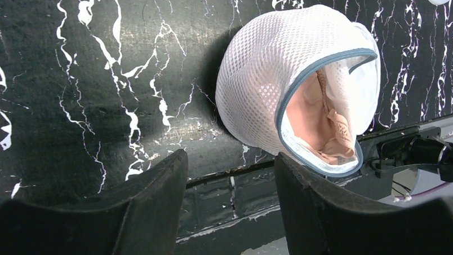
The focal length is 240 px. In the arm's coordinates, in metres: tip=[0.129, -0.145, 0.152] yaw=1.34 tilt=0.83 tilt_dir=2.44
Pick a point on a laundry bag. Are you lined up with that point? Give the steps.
Laundry bag: pixel (298, 80)
Spot straight below the gripper: (175, 125)
Gap right in the image ≈ 0.050 m
Gap up in the image ≈ 0.046 m
Image right, in the arm's axes = (cos(yaw), sin(yaw)) = (cos(1.34), sin(1.34)) = (0.229, 0.973)
Image up, in the arm's axes = (-sin(yaw), cos(yaw)) = (-0.973, 0.229)
Move = gap right · image right + gap up · image up = 0.050 · (0.229, 0.973) + 0.046 · (-0.973, 0.229) = (-0.033, 0.059) m
New position = tip + move = (0.129, -0.145) + (-0.033, 0.059) = (0.096, -0.086) m
Length of the move = √((-0.033)² + 0.059²) = 0.068 m
Lined up (within 0.02 m)? 0.068 ≥ 0.02, so no
